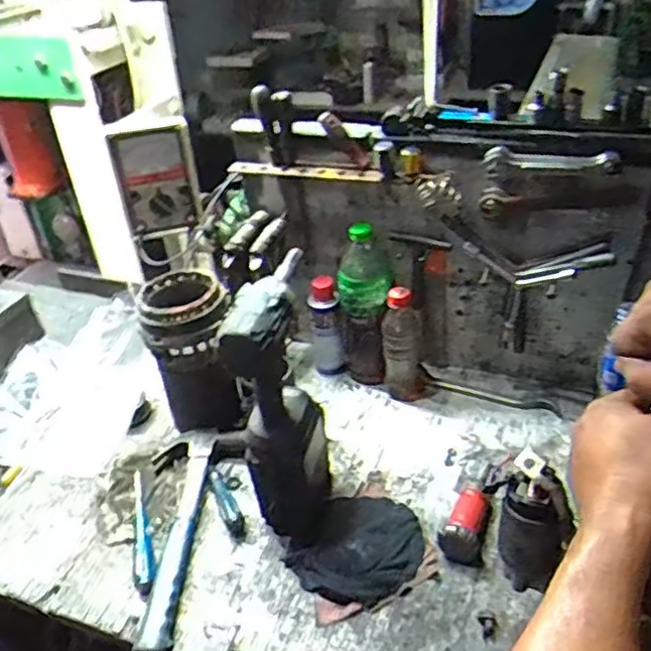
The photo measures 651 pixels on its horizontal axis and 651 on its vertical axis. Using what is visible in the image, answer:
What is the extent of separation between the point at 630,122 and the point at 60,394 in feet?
2.991

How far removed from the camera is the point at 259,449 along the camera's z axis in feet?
2.589

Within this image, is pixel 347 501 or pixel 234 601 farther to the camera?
pixel 347 501

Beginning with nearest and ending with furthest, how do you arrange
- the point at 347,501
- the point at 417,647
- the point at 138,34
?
the point at 417,647, the point at 347,501, the point at 138,34

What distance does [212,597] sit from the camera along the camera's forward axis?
790 millimetres

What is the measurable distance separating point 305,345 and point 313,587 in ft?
1.639

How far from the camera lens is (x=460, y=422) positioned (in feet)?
3.258

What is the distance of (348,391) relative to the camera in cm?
108.5

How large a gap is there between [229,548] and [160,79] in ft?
3.773

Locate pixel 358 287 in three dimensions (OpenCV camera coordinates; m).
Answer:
(0.049, -0.057, 0.978)

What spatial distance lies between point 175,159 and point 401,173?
0.376 m

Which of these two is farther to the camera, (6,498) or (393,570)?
(6,498)

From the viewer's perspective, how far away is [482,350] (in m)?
1.069

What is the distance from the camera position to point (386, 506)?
86.4 centimetres

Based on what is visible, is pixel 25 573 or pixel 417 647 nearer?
pixel 417 647

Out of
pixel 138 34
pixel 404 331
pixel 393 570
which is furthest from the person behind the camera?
pixel 138 34

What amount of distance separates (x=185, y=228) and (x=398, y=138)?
0.394 meters

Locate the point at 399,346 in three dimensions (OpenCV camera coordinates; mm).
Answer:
(114, 32, 1006)

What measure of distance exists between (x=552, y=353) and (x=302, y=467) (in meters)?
0.450

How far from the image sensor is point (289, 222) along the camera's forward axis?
1035 millimetres

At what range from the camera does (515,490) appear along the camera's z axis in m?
0.546

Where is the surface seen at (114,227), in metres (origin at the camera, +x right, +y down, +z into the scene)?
(-0.477, -0.222, 1.480)

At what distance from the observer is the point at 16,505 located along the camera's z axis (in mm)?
936
